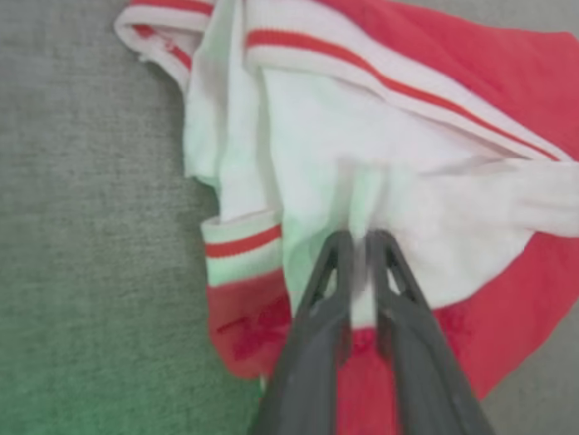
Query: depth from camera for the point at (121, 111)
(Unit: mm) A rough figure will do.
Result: 130 mm
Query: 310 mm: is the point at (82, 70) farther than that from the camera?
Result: Nope
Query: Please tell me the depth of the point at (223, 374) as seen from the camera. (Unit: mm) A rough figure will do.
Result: 126 mm
